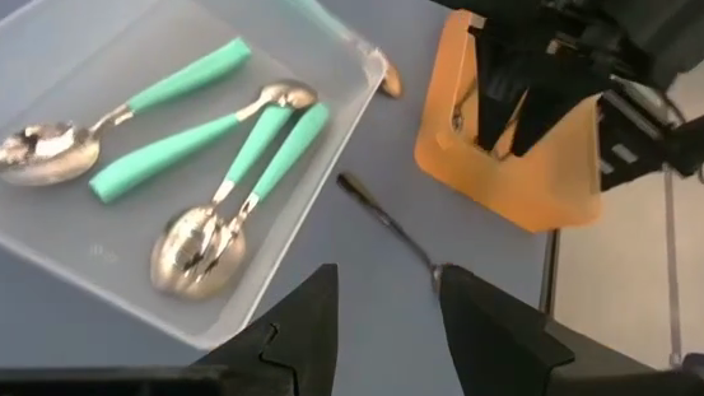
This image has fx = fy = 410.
0.9 m — is the surface at (336, 10) closer than that to the camera?
yes

0.2 m — is the surface at (528, 252) closer than that to the camera?
no

0.1 m — is the surface at (607, 42) closer than that to the camera?
no

3 m — is the surface at (649, 339) closer than that to the camera?
yes

